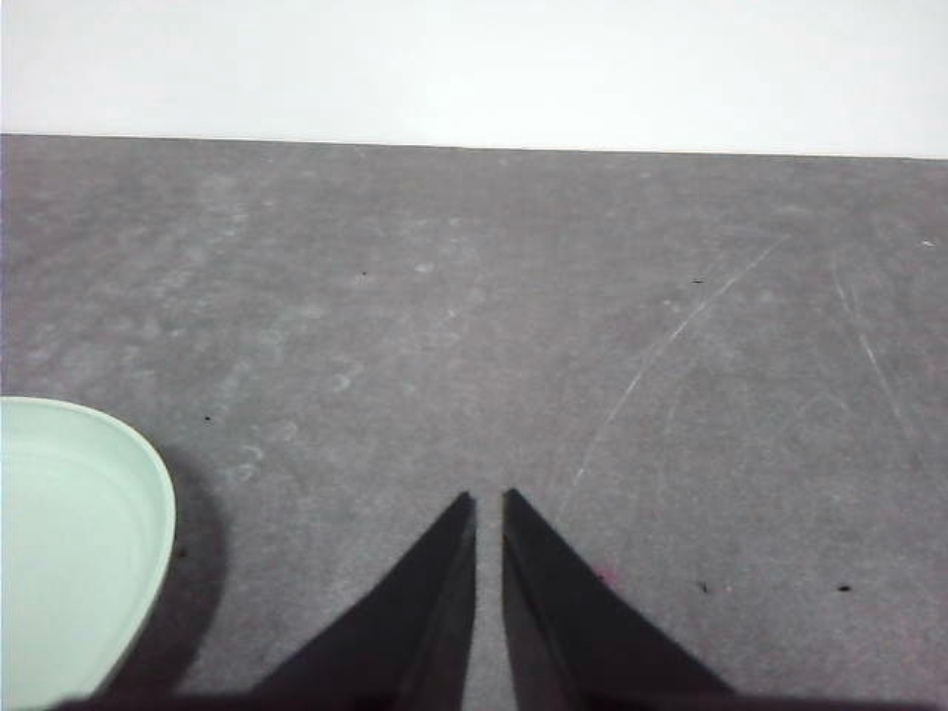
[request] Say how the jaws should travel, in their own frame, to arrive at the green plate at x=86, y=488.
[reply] Left 16.2 centimeters, down 7.7 centimeters, forward 13.0 centimeters.
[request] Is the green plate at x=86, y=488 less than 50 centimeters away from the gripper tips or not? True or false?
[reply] True.
